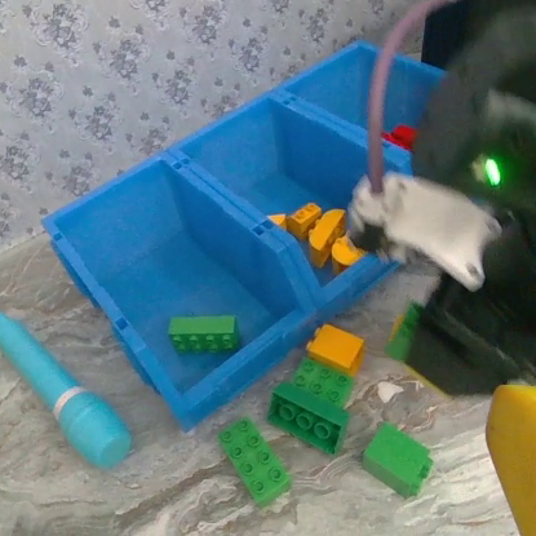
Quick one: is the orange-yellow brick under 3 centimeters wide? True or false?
false
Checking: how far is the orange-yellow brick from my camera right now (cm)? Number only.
44.7
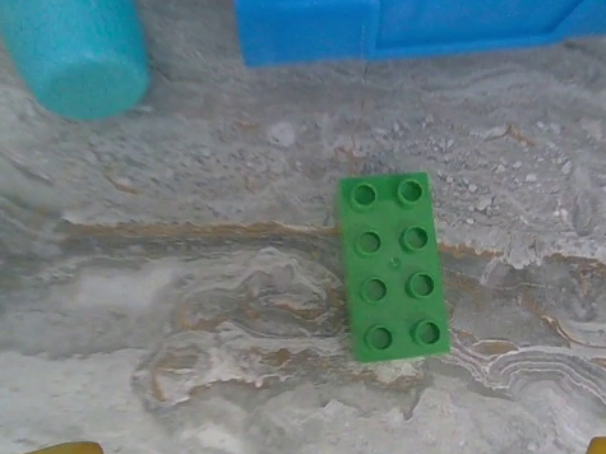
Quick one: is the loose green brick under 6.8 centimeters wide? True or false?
true
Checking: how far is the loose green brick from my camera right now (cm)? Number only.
17.0
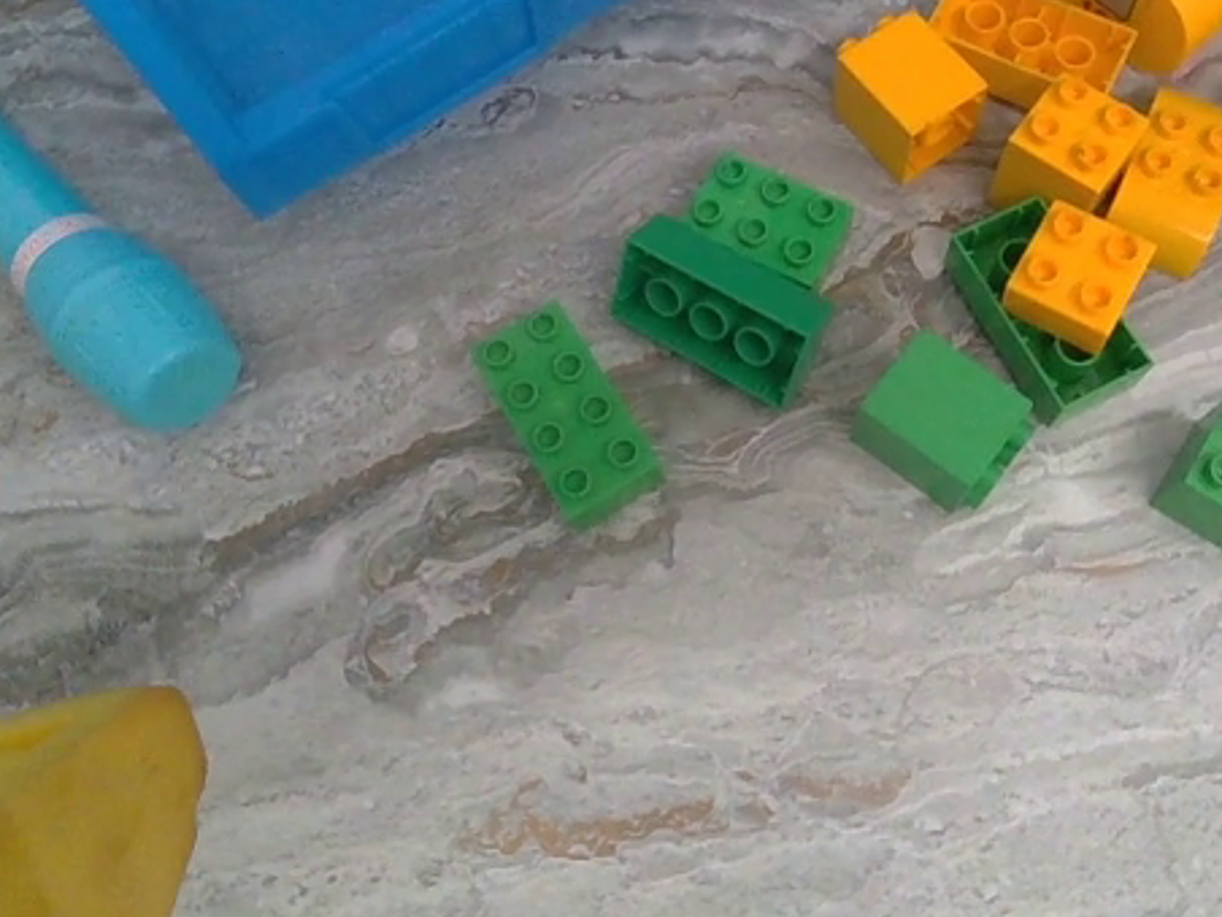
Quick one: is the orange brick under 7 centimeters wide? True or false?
true
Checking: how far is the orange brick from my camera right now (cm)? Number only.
30.0
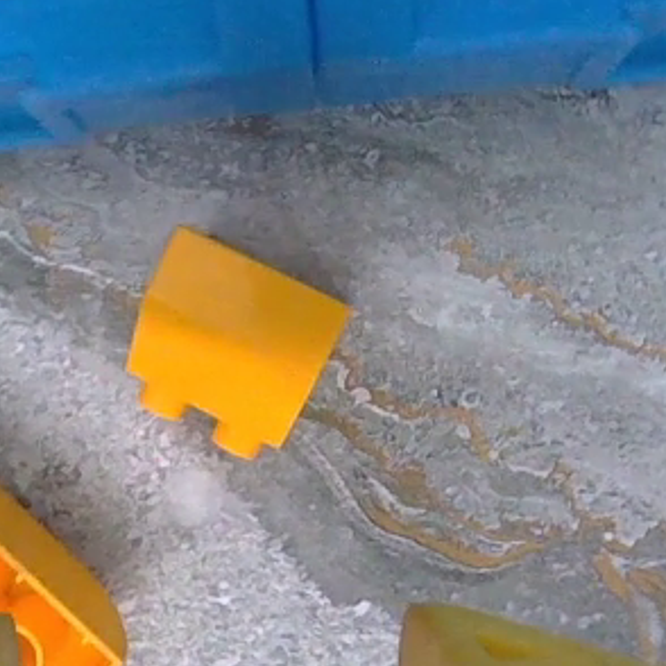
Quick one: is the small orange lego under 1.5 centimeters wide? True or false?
false
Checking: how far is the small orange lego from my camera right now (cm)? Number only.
14.5
